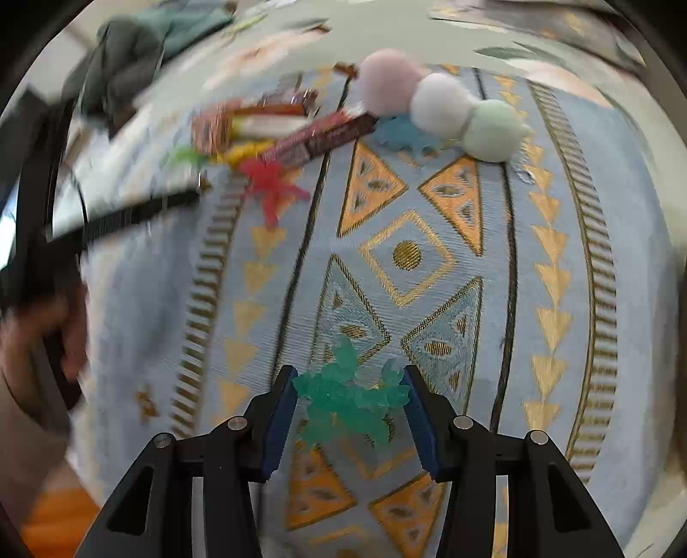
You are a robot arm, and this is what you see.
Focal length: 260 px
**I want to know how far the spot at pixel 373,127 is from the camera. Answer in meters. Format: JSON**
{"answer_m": 0.160}

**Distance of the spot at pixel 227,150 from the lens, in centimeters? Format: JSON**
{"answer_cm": 18.5}

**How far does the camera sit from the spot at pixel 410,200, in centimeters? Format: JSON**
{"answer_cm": 14.3}

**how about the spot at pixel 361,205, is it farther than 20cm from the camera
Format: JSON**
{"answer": false}

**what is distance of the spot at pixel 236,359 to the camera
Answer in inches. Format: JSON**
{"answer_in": 5.7}

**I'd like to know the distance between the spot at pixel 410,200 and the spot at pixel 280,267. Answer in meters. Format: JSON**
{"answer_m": 0.086}

